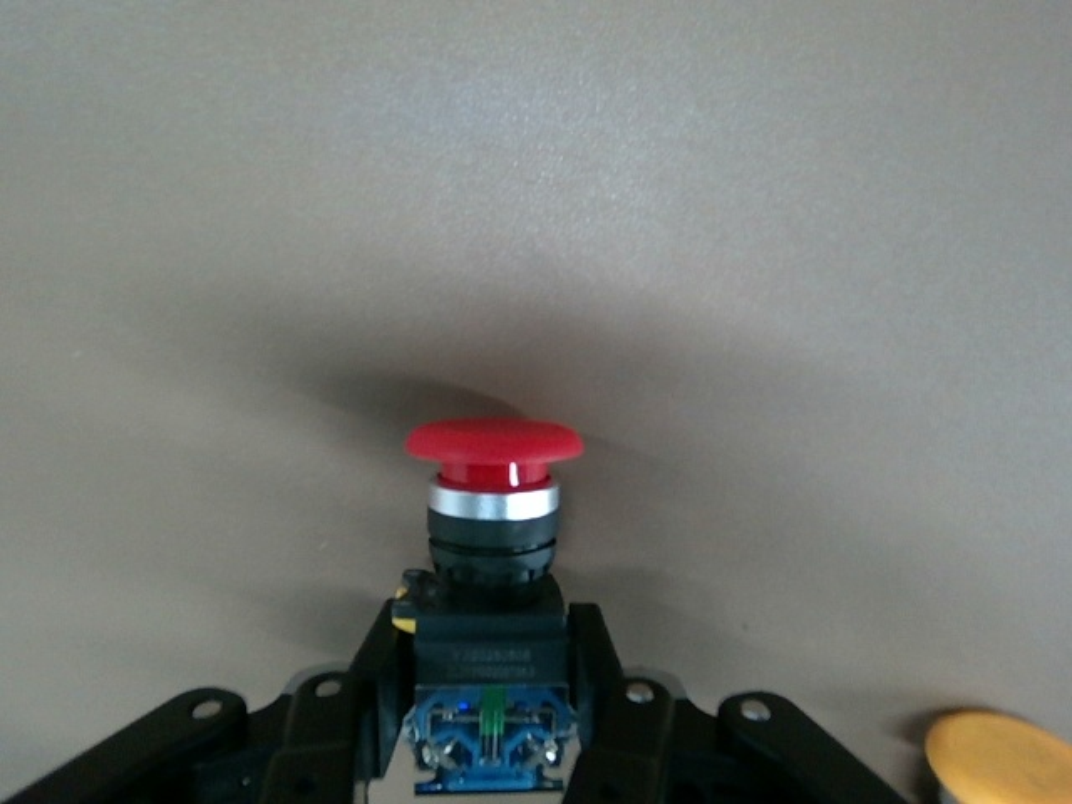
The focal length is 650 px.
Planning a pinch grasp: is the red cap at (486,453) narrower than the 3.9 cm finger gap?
Yes
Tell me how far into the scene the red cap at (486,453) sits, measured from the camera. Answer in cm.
13.2 cm
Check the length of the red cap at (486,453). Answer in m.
0.034 m
